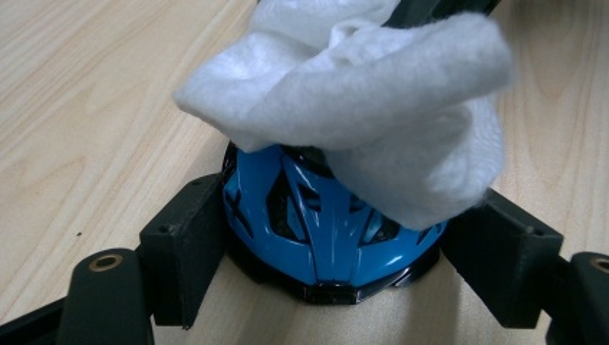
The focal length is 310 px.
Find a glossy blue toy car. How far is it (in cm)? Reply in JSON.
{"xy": [316, 240], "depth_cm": 7.5}
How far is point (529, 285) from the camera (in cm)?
6.3
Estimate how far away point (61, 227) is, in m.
0.109
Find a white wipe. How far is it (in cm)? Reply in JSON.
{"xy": [348, 86], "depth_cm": 4.8}
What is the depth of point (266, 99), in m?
0.056
